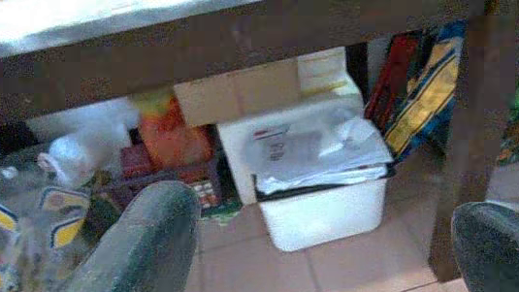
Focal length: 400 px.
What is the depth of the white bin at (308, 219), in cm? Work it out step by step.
Real span ≈ 28.3 cm
Edge pixels: (268, 227), (383, 206)
Span in pixels = √((383 - 268)² + (227 - 206)²) = 117 px
Distance = focal length × real span / span in pixels = 400 × 28.3 / 117 = 96.8 cm
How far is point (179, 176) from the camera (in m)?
1.069
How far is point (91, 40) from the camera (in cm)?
39.5
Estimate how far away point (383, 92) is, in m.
1.254
